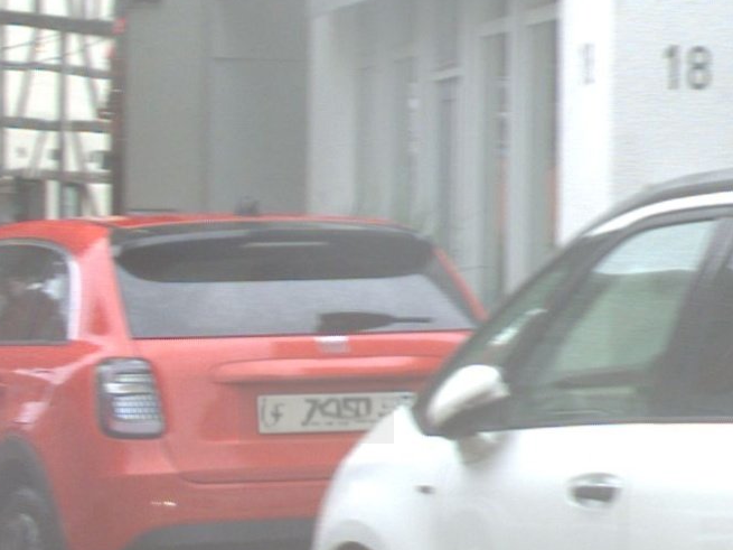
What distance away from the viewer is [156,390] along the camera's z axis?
39.4 feet

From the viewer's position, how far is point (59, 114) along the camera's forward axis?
59.5 m

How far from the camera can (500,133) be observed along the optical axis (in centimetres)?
2039

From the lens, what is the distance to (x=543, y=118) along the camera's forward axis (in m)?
19.3

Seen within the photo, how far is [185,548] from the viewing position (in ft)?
39.0
